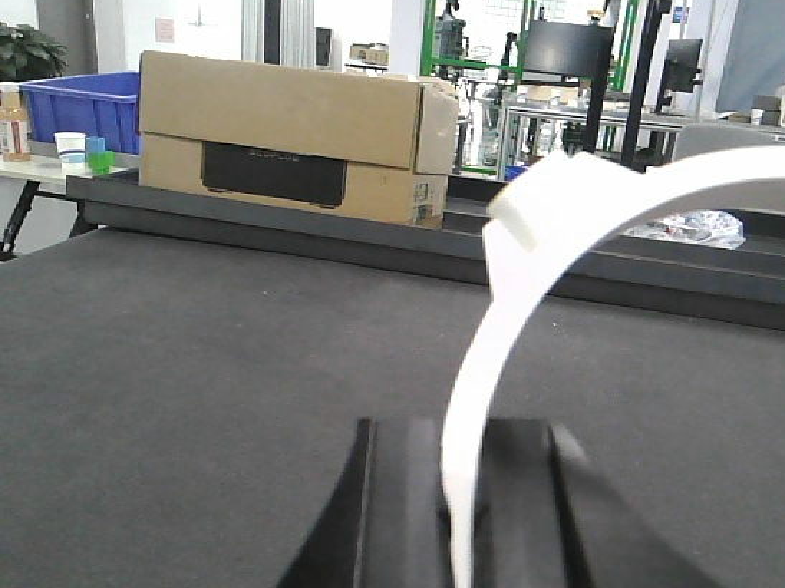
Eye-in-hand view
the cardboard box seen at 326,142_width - 21.7 cm
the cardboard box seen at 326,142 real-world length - 50.9 cm
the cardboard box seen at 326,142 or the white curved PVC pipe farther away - The cardboard box
